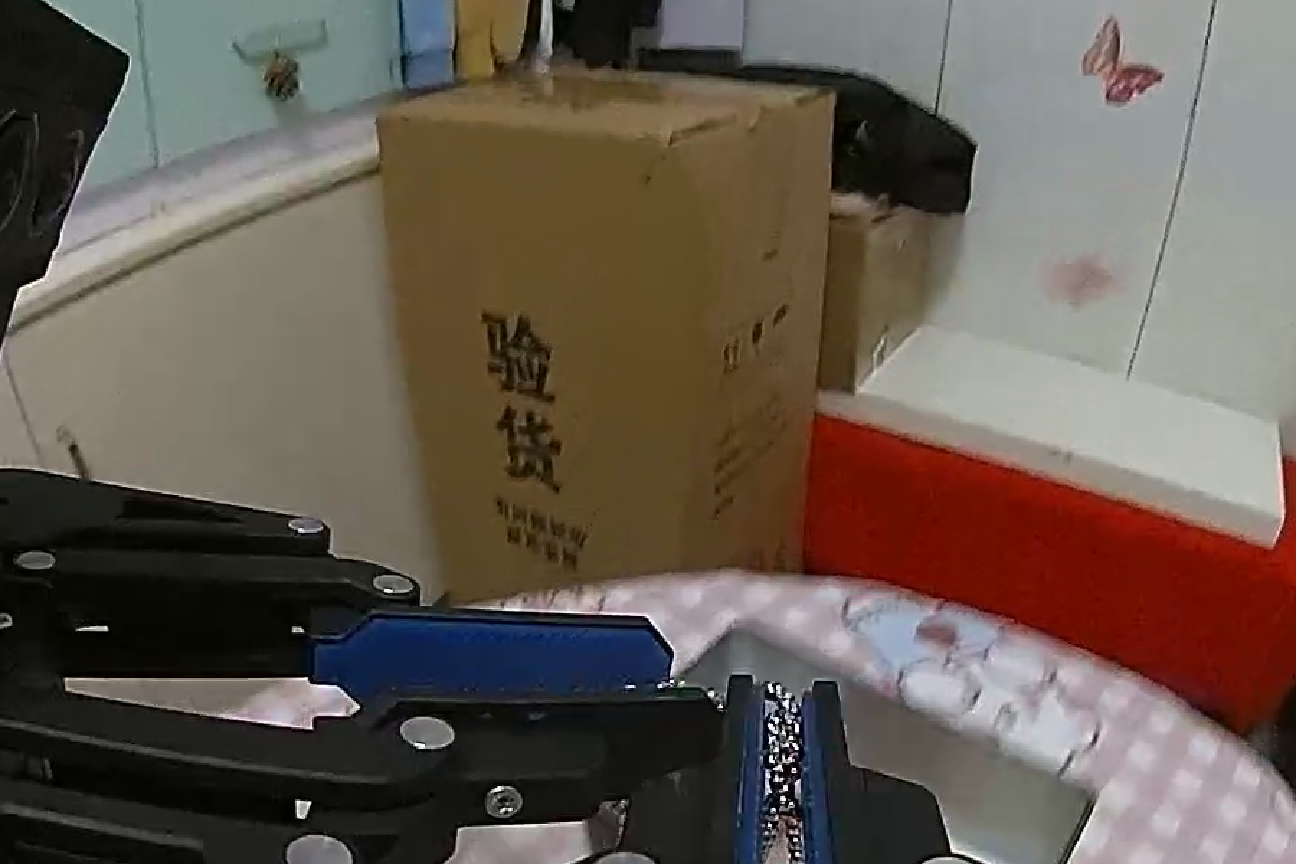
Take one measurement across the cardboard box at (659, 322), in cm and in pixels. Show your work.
True size ≈ 52.8 cm
Edge pixels: (402, 347), (819, 307)
Size in the image = √((819 - 402)² + (347 - 307)²) = 419 px
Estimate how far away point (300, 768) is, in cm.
8.4
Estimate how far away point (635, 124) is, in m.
0.789
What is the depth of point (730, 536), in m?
1.078
